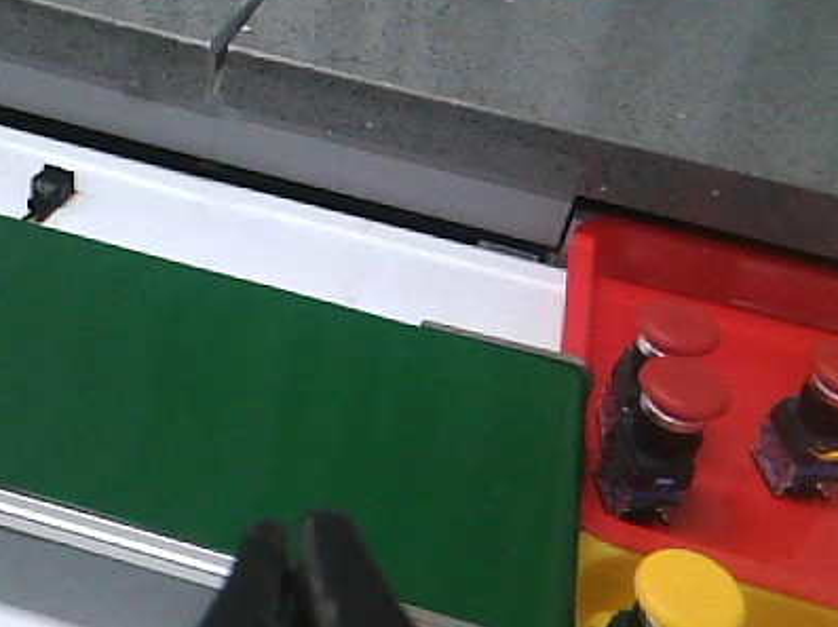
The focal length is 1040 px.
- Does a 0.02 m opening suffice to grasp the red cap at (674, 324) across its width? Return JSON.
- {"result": false}
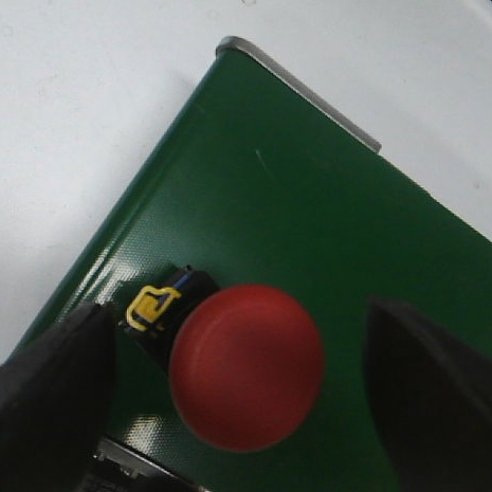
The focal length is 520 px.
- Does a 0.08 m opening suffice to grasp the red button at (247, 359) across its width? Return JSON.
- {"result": true}
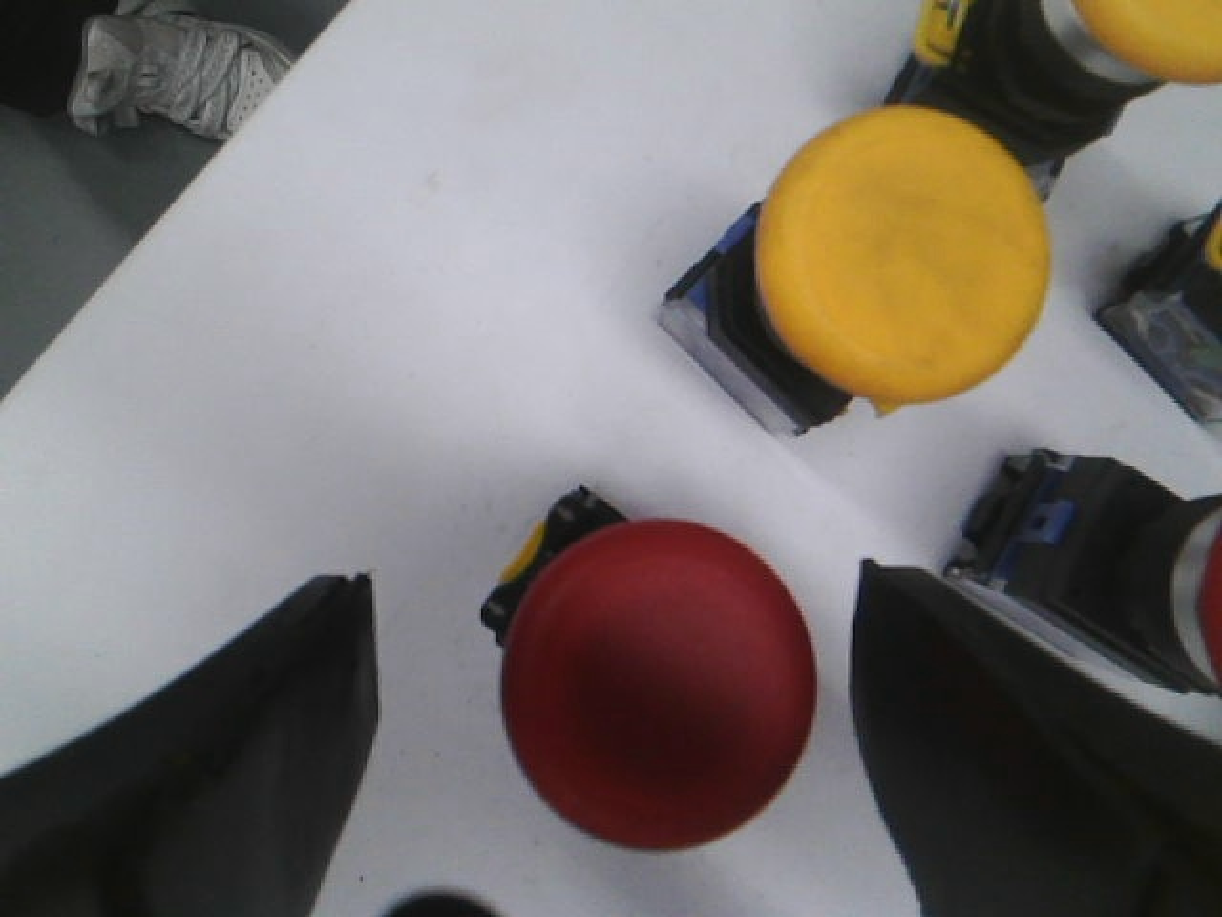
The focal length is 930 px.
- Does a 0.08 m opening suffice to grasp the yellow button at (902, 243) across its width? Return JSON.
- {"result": true}
